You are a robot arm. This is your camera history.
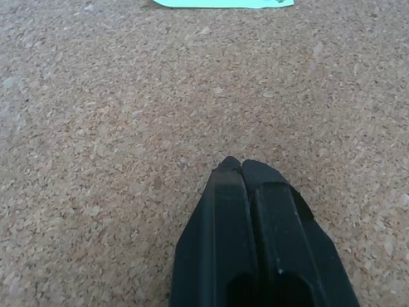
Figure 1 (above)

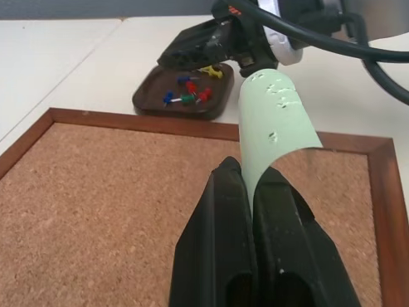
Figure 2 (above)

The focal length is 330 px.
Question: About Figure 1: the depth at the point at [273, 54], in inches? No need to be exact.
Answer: 5 in

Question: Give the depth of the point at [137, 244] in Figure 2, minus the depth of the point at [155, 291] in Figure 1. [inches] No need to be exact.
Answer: 4 in

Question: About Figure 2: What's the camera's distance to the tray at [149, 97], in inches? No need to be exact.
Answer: 12 in

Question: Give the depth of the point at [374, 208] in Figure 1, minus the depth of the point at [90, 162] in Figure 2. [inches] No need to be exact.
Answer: -6 in

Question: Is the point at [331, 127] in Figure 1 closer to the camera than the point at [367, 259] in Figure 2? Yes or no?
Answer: yes

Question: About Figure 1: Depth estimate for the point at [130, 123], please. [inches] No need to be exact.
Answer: 5 in

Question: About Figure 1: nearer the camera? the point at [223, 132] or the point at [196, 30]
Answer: the point at [223, 132]

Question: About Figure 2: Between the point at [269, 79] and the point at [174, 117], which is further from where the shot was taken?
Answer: the point at [174, 117]

